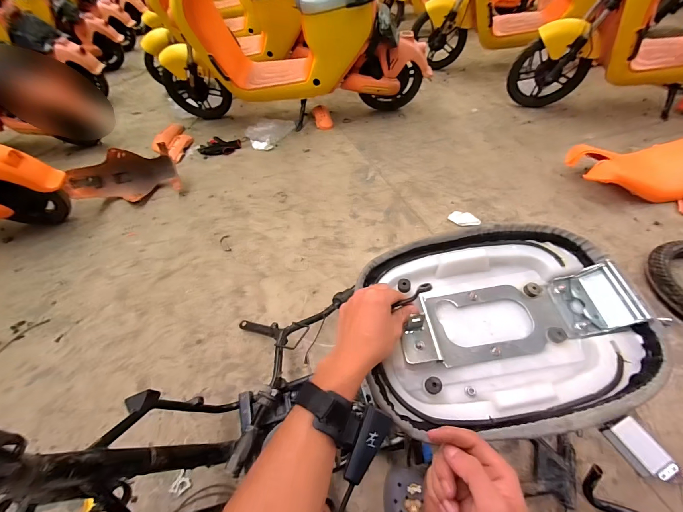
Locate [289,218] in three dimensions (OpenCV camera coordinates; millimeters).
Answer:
(-219, -160, 1274)

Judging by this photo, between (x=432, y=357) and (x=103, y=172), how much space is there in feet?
5.27

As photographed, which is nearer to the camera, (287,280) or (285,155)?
(287,280)

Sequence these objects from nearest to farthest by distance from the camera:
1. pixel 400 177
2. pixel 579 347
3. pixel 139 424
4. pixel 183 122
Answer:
pixel 579 347 → pixel 139 424 → pixel 400 177 → pixel 183 122

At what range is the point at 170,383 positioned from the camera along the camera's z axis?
33.09 inches

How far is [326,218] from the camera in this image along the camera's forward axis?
1268mm

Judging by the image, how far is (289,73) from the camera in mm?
1716

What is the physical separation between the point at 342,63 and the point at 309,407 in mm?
1692

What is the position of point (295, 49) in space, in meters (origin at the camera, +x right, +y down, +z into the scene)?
(-0.315, -1.406, 2.039)

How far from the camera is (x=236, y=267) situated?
1.12 m

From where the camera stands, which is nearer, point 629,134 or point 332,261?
point 332,261

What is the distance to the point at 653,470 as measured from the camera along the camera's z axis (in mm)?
633

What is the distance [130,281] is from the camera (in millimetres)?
1096

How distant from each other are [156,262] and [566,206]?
1.63 metres

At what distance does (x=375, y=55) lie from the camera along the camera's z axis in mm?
1520

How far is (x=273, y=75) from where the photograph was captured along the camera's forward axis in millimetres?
1699

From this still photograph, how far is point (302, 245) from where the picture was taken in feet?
3.83

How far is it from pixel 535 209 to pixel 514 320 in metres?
1.01

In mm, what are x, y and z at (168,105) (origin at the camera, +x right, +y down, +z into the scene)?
(-1166, -1016, 2026)

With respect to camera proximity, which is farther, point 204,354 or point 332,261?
point 332,261

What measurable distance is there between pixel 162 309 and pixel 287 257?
44.9 centimetres

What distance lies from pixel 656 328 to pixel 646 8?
167.2 centimetres

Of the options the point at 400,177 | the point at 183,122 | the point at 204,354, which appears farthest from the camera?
the point at 183,122
